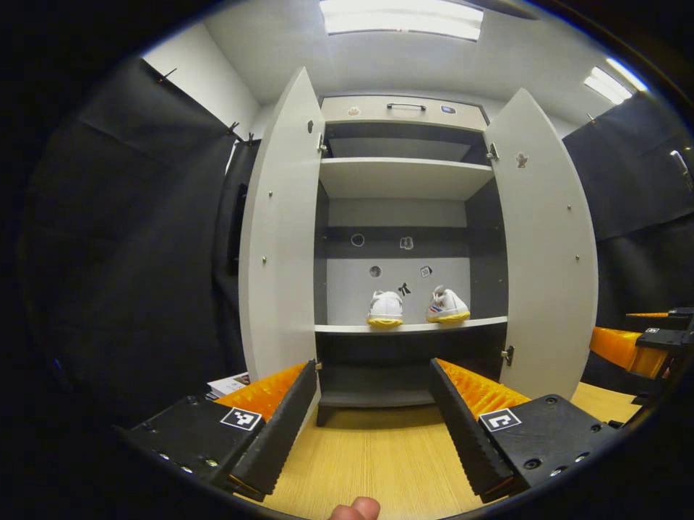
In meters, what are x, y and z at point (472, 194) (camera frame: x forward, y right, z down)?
(0.633, 0.394, -0.243)

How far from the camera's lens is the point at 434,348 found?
67.3cm

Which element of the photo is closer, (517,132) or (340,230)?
(517,132)

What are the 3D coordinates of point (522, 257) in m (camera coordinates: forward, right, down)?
(0.392, 0.372, -0.008)

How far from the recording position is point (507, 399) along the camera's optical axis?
0.072 metres

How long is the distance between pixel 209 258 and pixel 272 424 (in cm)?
105.3

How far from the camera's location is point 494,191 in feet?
1.634

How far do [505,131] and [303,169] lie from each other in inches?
19.65

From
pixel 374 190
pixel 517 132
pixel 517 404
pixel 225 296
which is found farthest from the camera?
pixel 225 296

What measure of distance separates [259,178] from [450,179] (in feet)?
1.682

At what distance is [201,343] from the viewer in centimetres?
80.5

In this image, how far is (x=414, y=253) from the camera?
2.388ft

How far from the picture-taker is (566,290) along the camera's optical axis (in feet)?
0.835

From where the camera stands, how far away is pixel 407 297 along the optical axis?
71.7 cm

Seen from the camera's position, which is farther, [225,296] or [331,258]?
[225,296]

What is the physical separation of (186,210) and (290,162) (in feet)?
2.444

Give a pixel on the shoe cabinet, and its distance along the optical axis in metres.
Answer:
(400, 239), 0.736 metres

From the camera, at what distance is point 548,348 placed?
0.276 m
